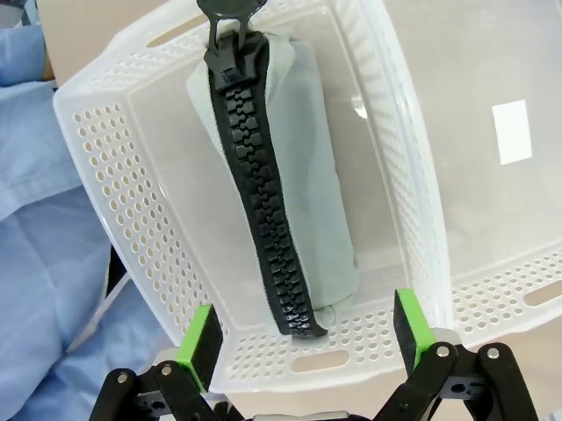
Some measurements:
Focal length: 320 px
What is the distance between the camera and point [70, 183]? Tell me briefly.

In camera coordinates, point [70, 183] has a depth of 28.0 cm.

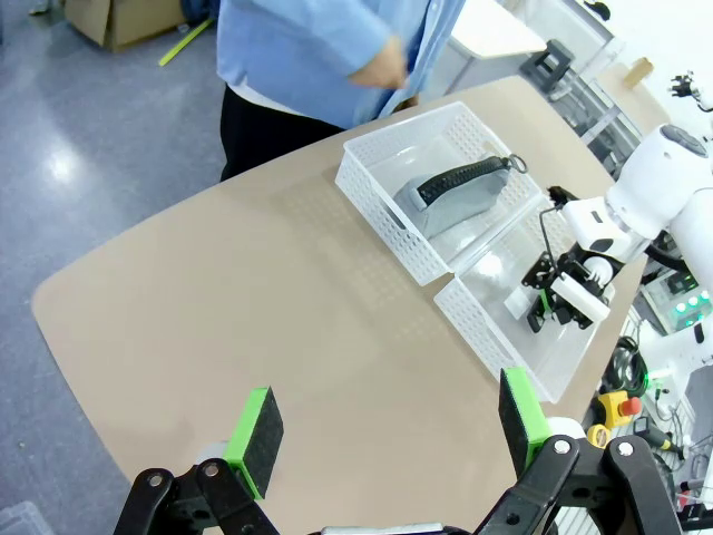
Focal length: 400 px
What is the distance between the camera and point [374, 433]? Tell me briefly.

In camera coordinates, point [374, 433] has a depth of 43.4 cm.

